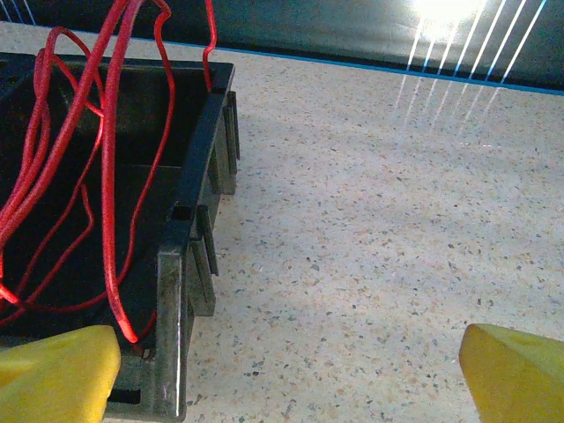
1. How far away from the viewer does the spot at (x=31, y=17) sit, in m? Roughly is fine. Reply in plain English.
The camera is separated from the spot at (x=31, y=17) by 0.46 metres.
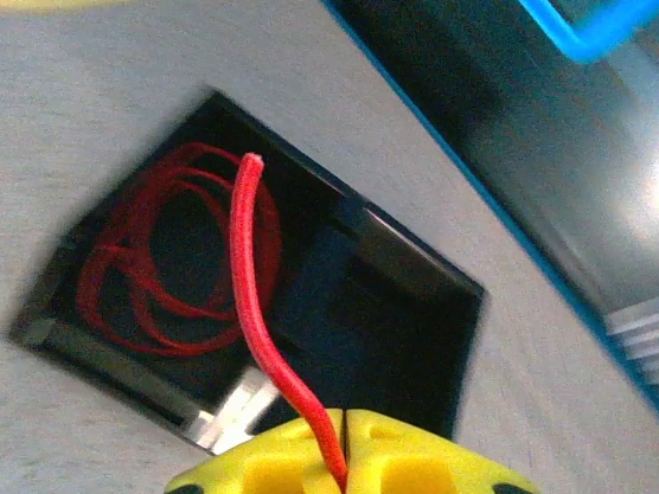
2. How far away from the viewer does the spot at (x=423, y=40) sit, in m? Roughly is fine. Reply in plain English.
The camera is separated from the spot at (x=423, y=40) by 0.51 metres.
